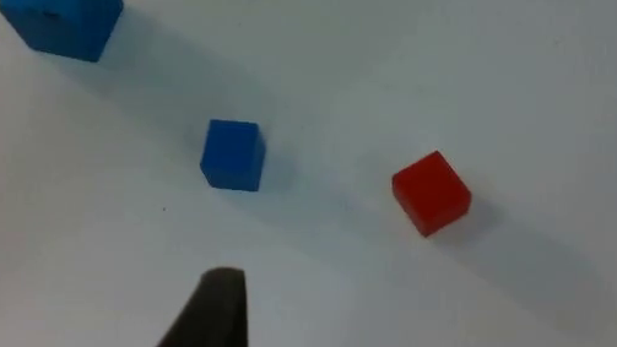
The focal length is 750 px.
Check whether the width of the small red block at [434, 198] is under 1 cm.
No.
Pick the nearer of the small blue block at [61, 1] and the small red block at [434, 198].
the small red block
